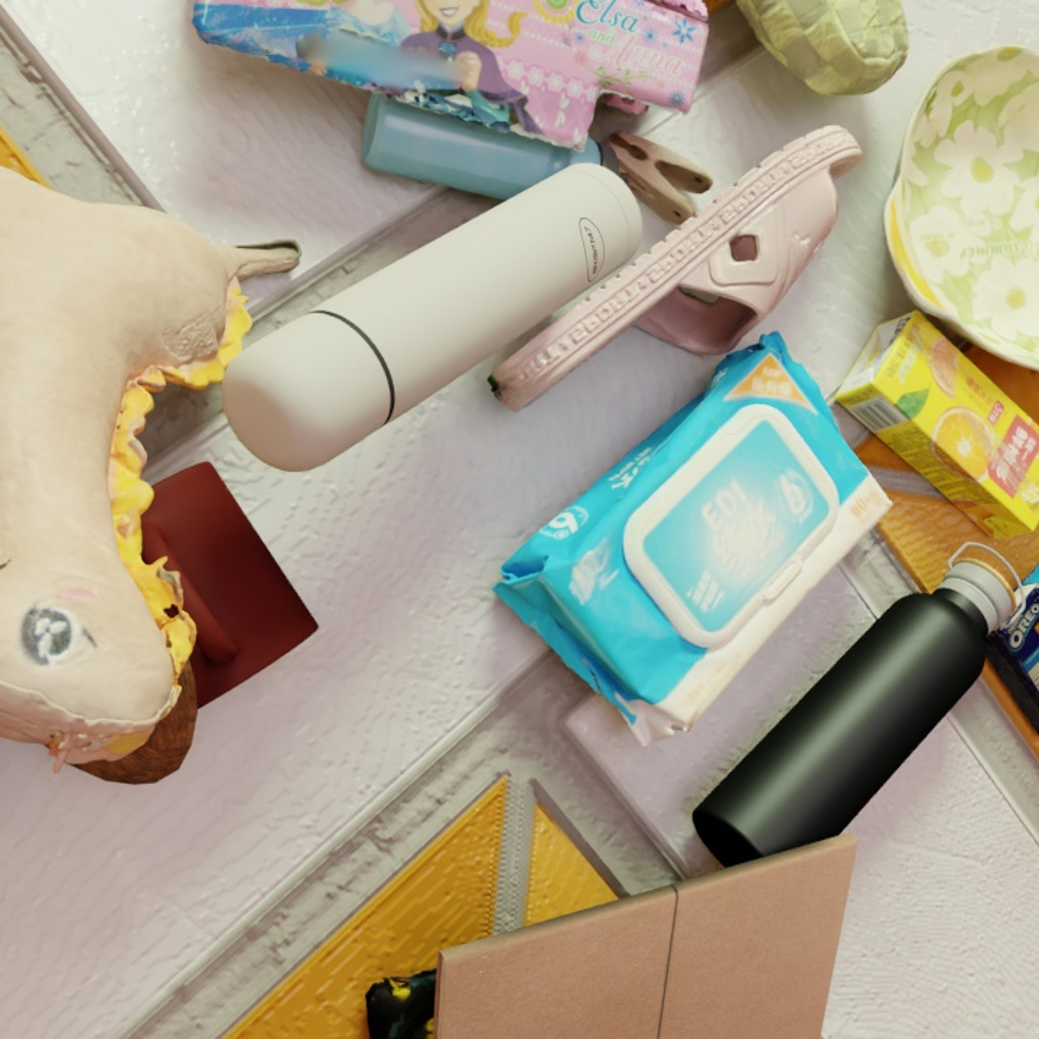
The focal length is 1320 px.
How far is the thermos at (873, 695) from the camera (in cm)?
69.8
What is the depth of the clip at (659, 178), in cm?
69.3
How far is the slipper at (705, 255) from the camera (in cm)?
65.8
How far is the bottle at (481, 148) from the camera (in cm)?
64.3
